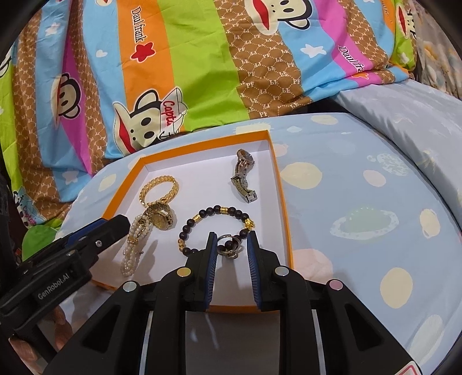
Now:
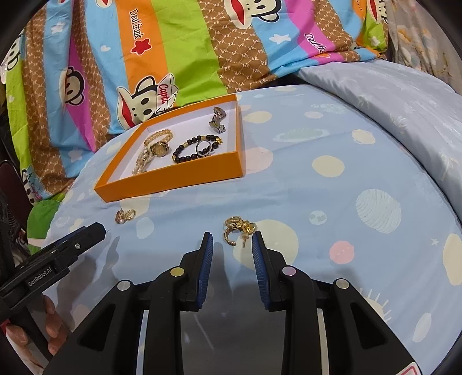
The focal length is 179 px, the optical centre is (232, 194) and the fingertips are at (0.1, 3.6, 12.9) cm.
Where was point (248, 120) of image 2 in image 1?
[289, 180]
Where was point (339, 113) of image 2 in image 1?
[401, 174]
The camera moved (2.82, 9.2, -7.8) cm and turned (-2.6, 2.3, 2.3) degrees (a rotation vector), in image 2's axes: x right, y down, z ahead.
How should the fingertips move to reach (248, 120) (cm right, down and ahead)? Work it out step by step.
Same point in image 1: (289, 180)
Lens distortion: too large to triangulate
Depth by eye ≈ 26.8 cm
Right of the camera ≈ 2.6 cm
Down from the camera ≈ -11.7 cm
From the fingertips = (right, down, depth) - fingertips = (2.6, -11.7, 26.8) - (0.1, 3.6, 12.9) = (2.5, -15.3, 13.9) cm
Is that point where the fingertips would close? no
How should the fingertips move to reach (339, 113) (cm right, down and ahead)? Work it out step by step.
Same point in image 1: (401, 174)
Lens distortion: too large to triangulate
Depth by eye ≈ 23.1 cm
Right of the camera ≈ 17.5 cm
Down from the camera ≈ -13.2 cm
From the fingertips = (right, down, depth) - fingertips = (17.5, -13.2, 23.1) - (0.1, 3.6, 12.9) = (17.4, -16.8, 10.2) cm
Is that point where the fingertips would close? no
